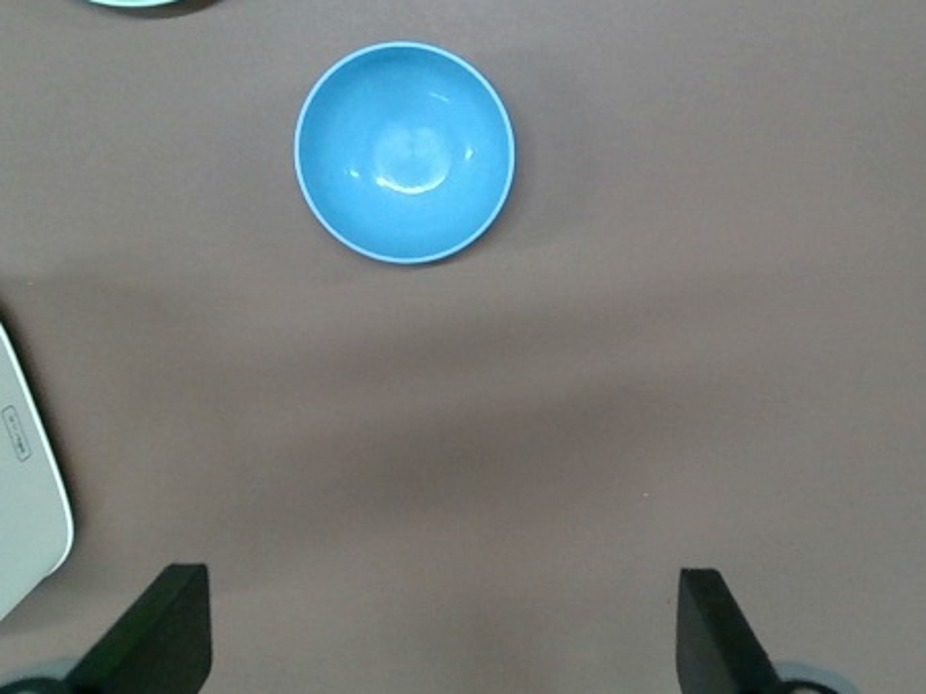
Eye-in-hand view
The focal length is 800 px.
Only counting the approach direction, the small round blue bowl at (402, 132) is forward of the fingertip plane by 37.0 cm.
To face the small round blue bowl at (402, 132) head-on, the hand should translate 5.3 cm to the left and 13.1 cm up.
